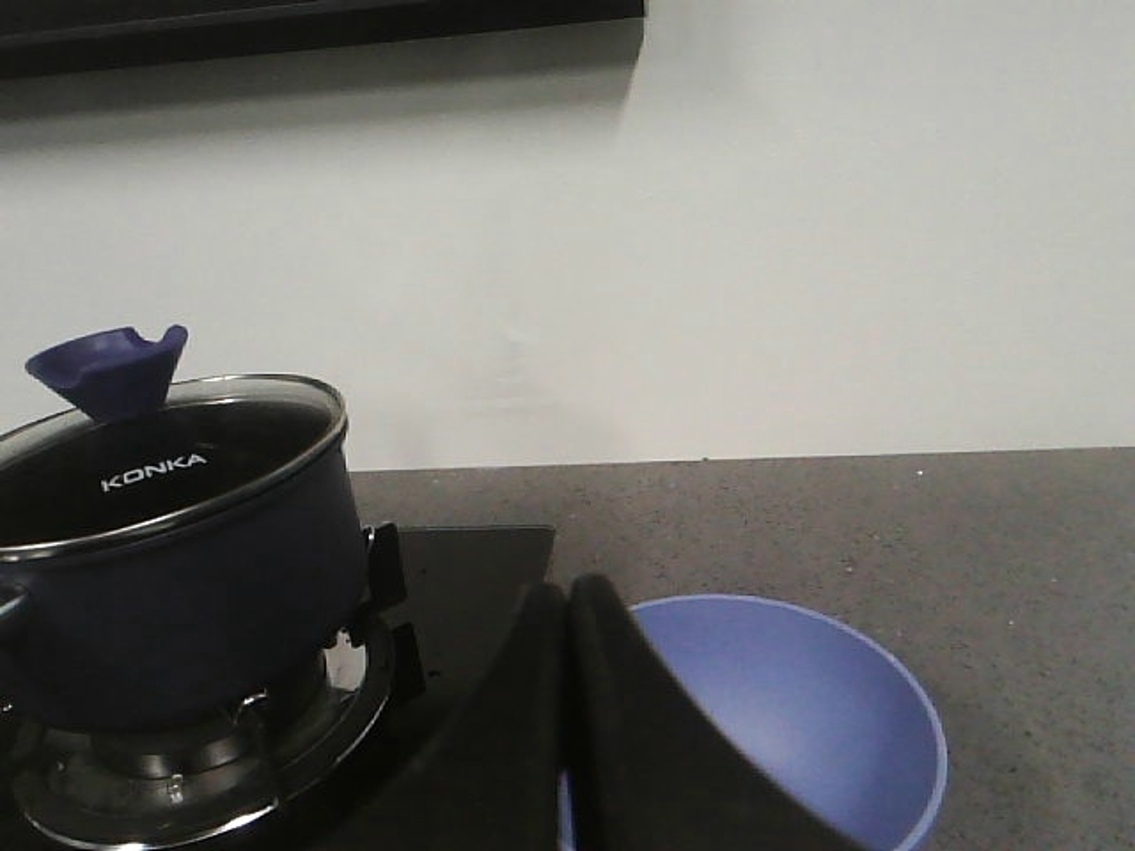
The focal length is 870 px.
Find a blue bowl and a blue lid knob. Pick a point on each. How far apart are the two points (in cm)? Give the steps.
Blue bowl: pixel (809, 699), depth: about 35.3 cm
Blue lid knob: pixel (112, 373), depth: about 35.6 cm
Gap in the image plane: about 31.2 cm
Depth gap = 35.6 - 35.3 = 0.3 cm
Distance = sqrt(gap in the image plane^2 + depth gap^2) = sqrt(31.2^2 + 0.3^2) = 31.2 cm
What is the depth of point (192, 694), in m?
0.334
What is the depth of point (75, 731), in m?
0.336
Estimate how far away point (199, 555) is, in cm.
31.8
